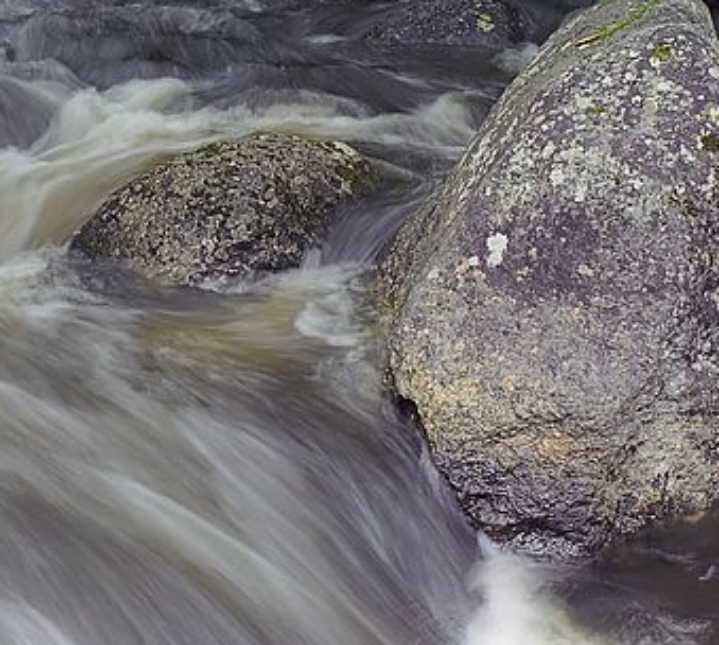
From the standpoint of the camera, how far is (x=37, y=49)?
1055 cm

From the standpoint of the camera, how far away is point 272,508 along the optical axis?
17.7ft

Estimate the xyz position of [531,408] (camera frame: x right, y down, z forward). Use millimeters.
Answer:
(598, 301, 5063)

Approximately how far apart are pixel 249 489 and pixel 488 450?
94 cm

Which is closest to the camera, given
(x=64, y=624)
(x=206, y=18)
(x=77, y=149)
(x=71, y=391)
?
(x=64, y=624)

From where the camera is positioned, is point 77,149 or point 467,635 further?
point 77,149

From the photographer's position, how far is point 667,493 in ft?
16.9

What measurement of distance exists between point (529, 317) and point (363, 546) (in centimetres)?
102

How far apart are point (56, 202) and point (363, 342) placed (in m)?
2.41

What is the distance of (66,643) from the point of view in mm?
4527

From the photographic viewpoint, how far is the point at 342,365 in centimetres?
610

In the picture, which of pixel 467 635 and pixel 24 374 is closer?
pixel 467 635

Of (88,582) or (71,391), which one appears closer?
(88,582)

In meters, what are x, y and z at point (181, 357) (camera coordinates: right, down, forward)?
(-0.76, 0.15, 6.12)

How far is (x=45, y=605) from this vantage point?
4667mm

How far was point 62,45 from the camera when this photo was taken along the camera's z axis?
34.8 ft

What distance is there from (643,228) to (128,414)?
2.15 meters

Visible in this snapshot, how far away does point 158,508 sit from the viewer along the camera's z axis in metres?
5.28

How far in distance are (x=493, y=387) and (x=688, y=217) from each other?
2.99 feet

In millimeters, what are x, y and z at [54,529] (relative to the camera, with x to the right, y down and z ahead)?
(-1076, 728, 5027)

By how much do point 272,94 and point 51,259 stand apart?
9.80 ft

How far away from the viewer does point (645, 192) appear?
17.0 ft

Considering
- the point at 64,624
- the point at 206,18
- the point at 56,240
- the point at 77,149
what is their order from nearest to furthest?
the point at 64,624 → the point at 56,240 → the point at 77,149 → the point at 206,18
